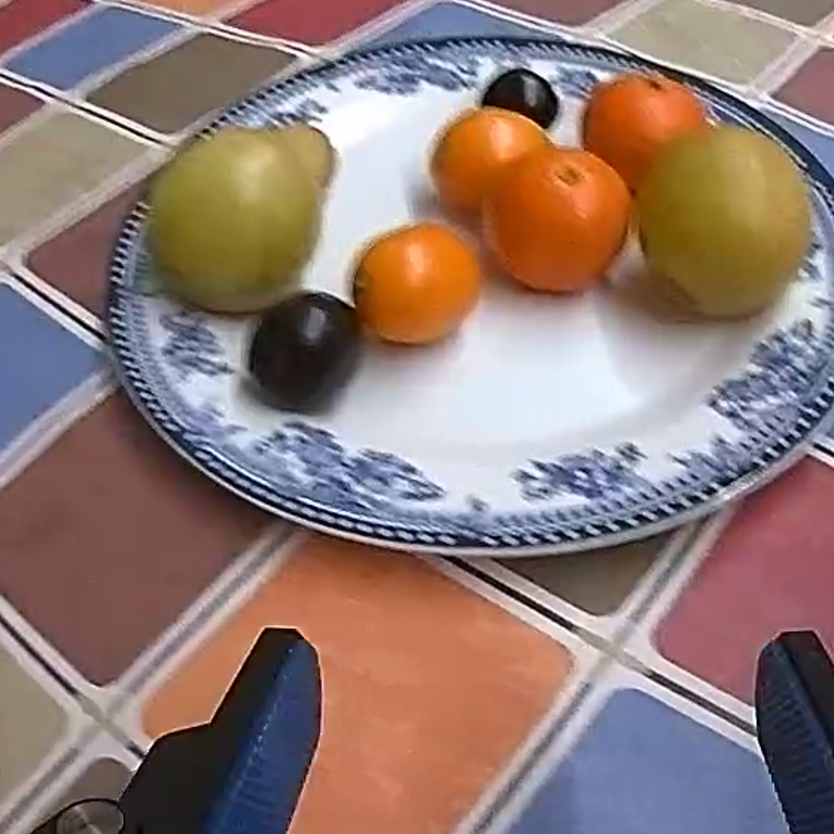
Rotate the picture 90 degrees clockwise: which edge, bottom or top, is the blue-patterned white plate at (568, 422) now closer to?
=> bottom
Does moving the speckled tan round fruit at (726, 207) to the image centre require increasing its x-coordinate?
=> no
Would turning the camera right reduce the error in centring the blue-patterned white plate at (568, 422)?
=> yes
